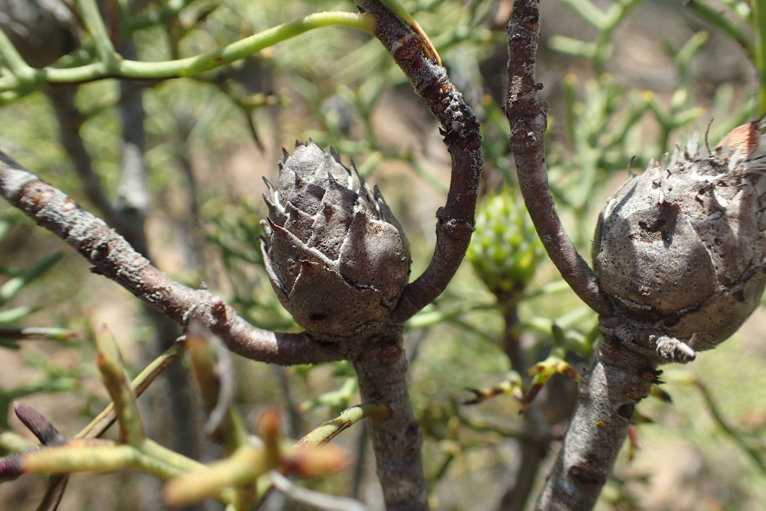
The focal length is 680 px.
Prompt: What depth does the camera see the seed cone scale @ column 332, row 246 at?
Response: 7.2 cm.

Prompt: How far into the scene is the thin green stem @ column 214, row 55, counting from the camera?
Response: 7.6 cm.

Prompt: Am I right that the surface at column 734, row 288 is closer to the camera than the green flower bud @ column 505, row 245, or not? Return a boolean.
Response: True

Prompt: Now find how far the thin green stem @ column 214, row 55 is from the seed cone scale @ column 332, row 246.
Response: 2.6 cm.

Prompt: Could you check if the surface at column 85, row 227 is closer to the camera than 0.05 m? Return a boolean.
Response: False

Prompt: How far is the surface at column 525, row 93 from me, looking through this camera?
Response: 7.0 cm.

